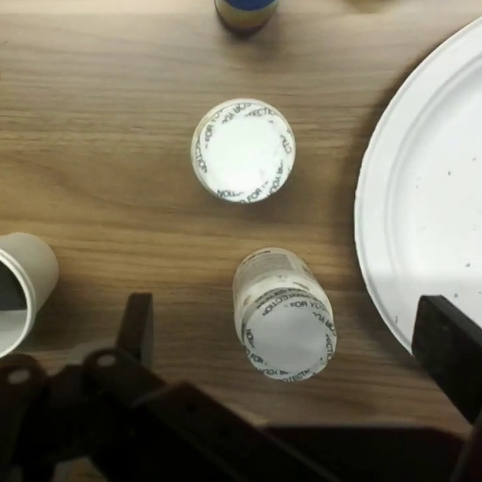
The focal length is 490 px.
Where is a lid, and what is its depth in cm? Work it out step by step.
Position in the image: (242, 142)
Opposite edges: (191, 150), (294, 150)
Apparent size = 294 - 191 = 103 px
Real size ≈ 4.1 cm
Depth = focal length × real size / apparent size = 490 × 4.1 / 103 = 19.5 cm
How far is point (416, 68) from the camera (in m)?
0.262
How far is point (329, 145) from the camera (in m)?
0.273
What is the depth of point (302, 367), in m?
0.211
